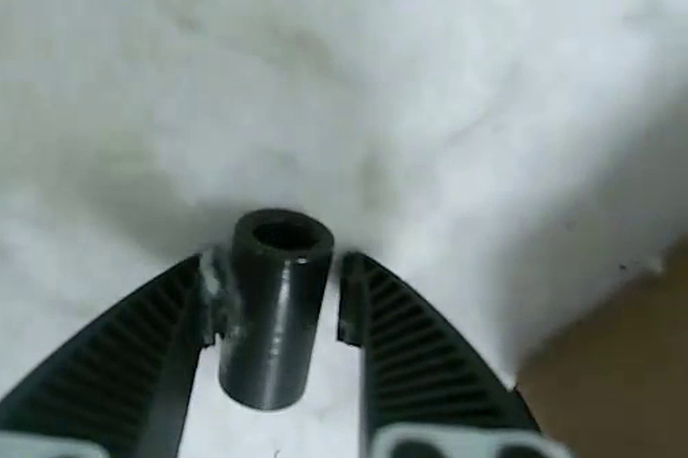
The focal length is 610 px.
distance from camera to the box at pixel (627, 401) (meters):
0.11
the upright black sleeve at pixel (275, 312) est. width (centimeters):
2
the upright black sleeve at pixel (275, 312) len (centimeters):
4
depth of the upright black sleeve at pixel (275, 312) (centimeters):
12
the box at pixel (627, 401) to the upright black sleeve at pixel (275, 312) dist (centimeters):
7
